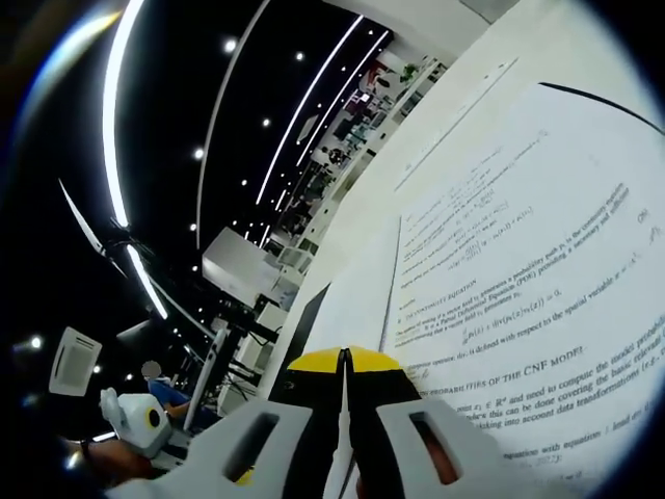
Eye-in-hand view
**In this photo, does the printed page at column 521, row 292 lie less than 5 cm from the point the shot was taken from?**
no

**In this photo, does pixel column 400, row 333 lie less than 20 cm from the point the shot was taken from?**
yes

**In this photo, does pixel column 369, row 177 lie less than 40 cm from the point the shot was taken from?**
no

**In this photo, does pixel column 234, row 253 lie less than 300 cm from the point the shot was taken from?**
no

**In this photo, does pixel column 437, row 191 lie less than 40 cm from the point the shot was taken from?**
yes

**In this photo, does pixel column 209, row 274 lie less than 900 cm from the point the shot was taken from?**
yes

